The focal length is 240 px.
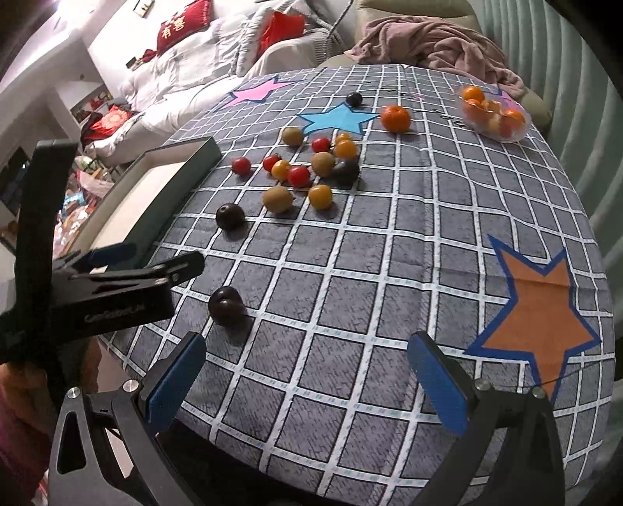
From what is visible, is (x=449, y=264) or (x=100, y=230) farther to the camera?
(x=100, y=230)

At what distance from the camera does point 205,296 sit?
18.5 centimetres

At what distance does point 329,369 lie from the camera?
13.6 cm

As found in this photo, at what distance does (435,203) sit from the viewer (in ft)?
0.595

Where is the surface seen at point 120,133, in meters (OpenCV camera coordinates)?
(-1.654, -1.189, 1.413)

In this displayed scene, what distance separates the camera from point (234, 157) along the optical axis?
29.0 cm

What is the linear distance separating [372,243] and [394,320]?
0.202 ft

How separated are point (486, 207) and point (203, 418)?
0.285 meters

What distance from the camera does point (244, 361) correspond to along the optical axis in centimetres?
15.0

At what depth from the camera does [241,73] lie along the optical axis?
92.5 cm

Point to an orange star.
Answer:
[541,308]

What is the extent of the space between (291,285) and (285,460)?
0.120 metres

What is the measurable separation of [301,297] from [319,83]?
0.485 m

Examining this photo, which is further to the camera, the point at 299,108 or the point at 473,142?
the point at 299,108

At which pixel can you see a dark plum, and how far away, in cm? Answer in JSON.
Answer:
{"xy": [225, 304], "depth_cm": 15.4}

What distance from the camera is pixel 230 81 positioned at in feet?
3.102

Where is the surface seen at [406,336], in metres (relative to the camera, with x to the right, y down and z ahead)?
(0.063, 0.044, 0.135)

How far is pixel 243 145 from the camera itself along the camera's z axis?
0.305 m

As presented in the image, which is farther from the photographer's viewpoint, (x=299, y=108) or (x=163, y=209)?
(x=299, y=108)
